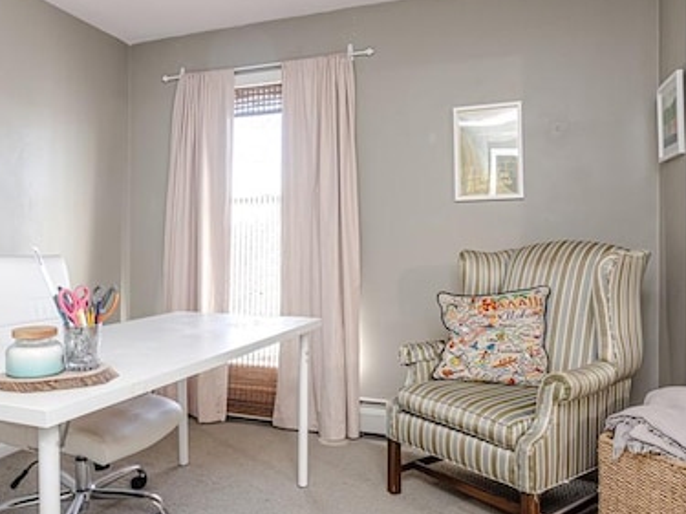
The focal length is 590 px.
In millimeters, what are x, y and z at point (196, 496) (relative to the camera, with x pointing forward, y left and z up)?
(2432, 623, -1014)

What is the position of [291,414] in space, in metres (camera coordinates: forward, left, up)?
(3.44, 0.31, -0.93)

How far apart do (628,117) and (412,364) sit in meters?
1.64

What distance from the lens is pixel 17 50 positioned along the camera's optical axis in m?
2.94

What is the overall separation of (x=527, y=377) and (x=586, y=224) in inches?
39.8

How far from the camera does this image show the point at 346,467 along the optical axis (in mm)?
2849

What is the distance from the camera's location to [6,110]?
2874 millimetres

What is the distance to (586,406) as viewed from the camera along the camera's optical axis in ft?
7.35

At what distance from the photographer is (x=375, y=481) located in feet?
8.74

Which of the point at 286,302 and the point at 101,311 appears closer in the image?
the point at 101,311

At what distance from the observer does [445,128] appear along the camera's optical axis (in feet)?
10.8

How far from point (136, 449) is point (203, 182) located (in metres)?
2.04

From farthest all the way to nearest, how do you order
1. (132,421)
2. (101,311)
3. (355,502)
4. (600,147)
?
(600,147), (355,502), (132,421), (101,311)

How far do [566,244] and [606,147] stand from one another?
0.68 metres

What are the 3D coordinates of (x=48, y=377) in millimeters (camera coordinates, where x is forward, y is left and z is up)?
(1322, 693, -284)

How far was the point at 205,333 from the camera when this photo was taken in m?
2.13

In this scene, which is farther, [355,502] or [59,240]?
[59,240]

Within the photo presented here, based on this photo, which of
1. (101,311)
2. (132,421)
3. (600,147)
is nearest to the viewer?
(101,311)

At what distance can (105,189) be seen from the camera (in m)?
3.65

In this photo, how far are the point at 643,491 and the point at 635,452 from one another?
0.38 feet

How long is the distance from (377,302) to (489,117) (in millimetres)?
1175

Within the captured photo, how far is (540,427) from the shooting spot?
204 centimetres

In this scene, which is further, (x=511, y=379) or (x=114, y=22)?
(x=114, y=22)
